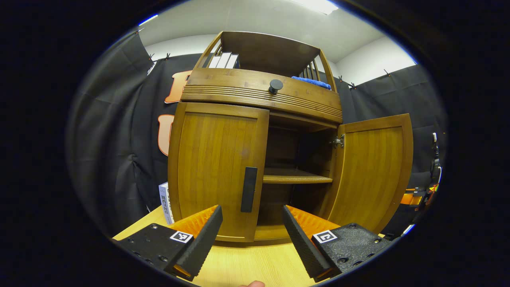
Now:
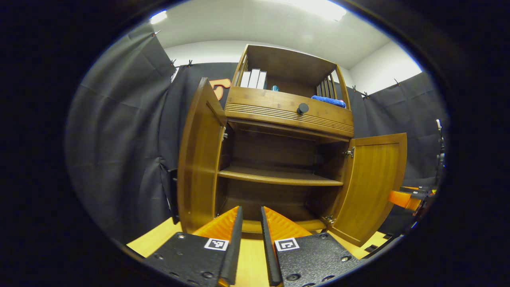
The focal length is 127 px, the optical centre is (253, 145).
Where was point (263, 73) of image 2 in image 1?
[235, 56]
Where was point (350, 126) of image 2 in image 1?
[337, 109]
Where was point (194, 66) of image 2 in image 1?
[171, 59]
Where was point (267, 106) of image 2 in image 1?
[233, 85]
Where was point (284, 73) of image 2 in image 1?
[261, 59]
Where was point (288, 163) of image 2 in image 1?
[266, 157]
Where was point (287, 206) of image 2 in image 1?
[268, 206]
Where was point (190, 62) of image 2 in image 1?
[168, 55]
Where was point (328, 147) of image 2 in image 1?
[312, 138]
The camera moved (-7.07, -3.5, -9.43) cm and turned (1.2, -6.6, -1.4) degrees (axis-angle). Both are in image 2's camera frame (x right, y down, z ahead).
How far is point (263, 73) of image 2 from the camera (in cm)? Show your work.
Same point in image 1: (235, 56)
Lens distortion: too large to triangulate
Estimated depth ≈ 54.0 cm
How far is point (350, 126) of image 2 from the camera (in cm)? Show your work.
Same point in image 1: (337, 109)
Lens distortion: too large to triangulate
Estimated depth ≈ 44.5 cm
